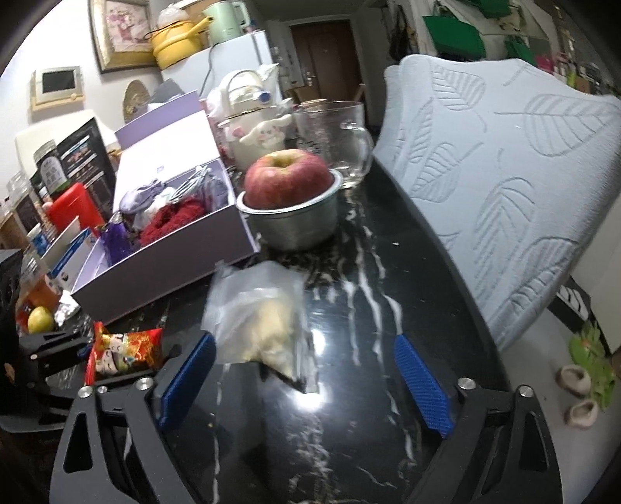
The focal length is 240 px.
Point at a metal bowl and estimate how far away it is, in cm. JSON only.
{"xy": [295, 225], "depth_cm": 19.0}
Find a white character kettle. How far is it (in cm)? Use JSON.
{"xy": [252, 128], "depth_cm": 33.2}
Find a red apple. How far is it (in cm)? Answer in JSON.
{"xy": [287, 178], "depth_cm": 17.3}
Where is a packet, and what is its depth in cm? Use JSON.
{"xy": [124, 349], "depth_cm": 12.6}
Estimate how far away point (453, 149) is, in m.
0.273
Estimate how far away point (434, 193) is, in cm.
32.0
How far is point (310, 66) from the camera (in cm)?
267.1
